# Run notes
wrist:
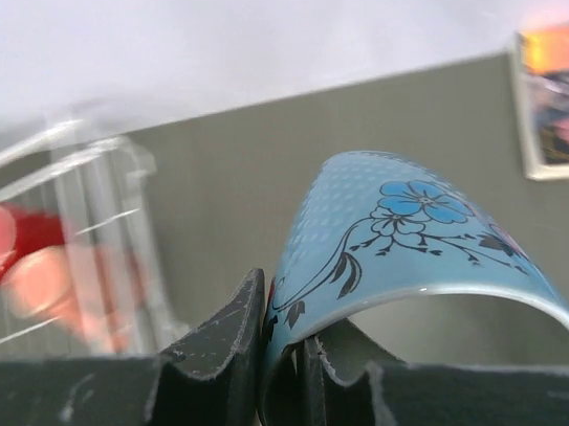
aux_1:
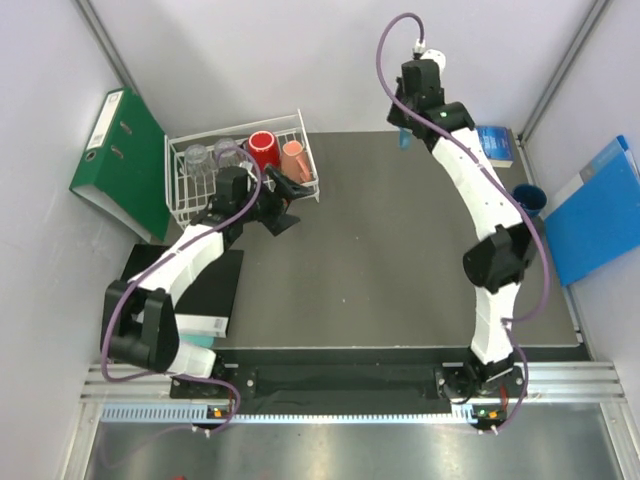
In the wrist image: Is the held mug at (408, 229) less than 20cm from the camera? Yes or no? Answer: yes
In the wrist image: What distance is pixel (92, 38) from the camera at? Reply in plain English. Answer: Pixel (92, 38) is at a depth of 35.7cm.
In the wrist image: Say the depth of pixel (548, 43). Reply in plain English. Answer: The camera sees pixel (548, 43) at a depth of 39.1cm.
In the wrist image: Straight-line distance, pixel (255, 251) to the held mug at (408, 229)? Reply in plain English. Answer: The direct distance between pixel (255, 251) and the held mug at (408, 229) works out to 35.7cm.
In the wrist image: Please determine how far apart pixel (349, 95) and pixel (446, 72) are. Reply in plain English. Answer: The direct distance between pixel (349, 95) and pixel (446, 72) works out to 10.6cm.
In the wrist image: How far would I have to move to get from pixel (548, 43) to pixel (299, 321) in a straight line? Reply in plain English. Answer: Pixel (299, 321) lies at a distance from pixel (548, 43) of about 43.3cm.
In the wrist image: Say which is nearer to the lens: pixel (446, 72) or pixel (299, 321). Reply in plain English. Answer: Looking at pixel (446, 72) and pixel (299, 321), what sits nearer the lens is pixel (299, 321).
